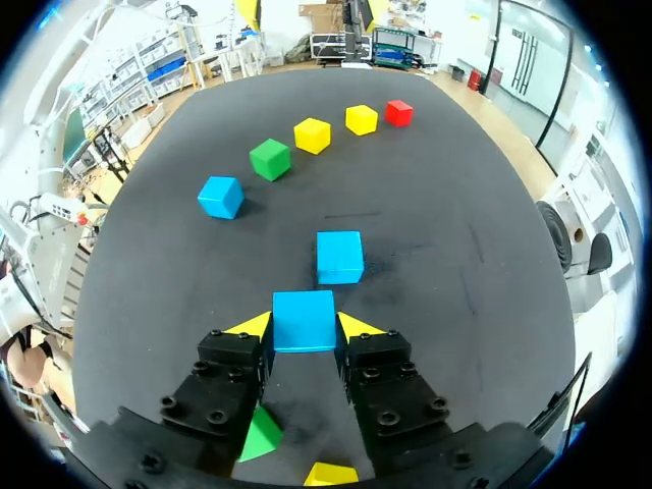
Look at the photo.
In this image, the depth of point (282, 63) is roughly 2904 mm.
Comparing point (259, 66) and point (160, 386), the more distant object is point (259, 66).
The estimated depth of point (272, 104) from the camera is 328 mm.
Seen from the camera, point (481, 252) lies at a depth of 164 mm.
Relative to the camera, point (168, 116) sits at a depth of 2194 mm.
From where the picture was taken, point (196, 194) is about 224 mm away.
